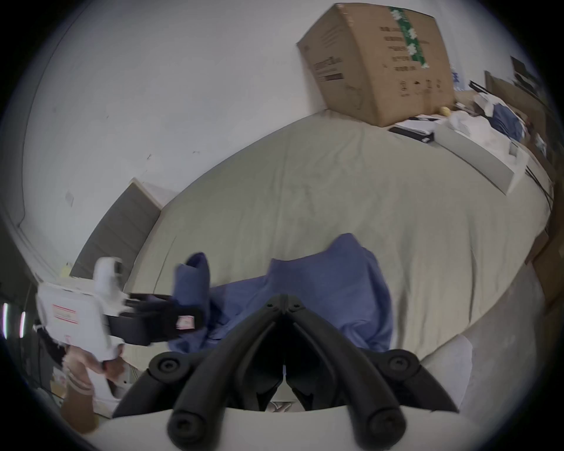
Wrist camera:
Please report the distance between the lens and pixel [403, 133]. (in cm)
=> Approximately 38.4 cm.
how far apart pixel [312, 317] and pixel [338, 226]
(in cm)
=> The distance is about 24.3 cm.
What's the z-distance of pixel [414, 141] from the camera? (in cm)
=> I'd estimate 34.4 cm.
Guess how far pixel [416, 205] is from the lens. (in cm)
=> 24.1 cm.
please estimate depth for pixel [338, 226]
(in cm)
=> Its depth is about 29.6 cm.
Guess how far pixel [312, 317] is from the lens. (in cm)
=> It's 7.4 cm away.
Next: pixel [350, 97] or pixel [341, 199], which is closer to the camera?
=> Pixel [341, 199] is closer.
